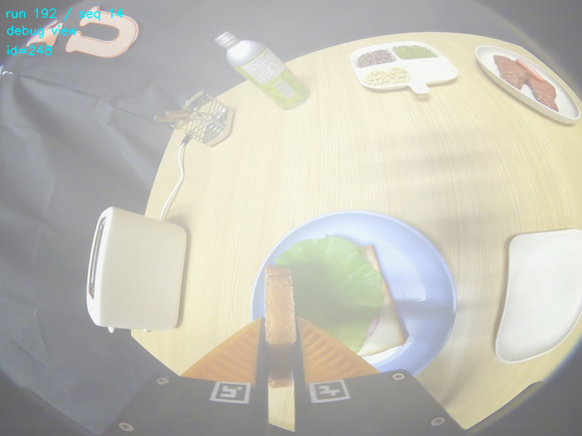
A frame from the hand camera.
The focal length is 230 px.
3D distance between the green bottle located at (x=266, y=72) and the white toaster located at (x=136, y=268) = 40.5 centimetres
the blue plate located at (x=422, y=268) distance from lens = 18.3 centimetres
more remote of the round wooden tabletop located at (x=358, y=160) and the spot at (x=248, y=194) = the spot at (x=248, y=194)
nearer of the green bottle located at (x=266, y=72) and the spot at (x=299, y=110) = the green bottle located at (x=266, y=72)
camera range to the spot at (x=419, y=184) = 22.2 centimetres
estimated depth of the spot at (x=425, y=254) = 17.9 centimetres
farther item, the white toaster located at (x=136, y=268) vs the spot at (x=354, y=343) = the white toaster located at (x=136, y=268)
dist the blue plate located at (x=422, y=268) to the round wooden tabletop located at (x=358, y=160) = 16.4 centimetres
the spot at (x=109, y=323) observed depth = 24.6 centimetres
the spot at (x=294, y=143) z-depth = 34.5 centimetres
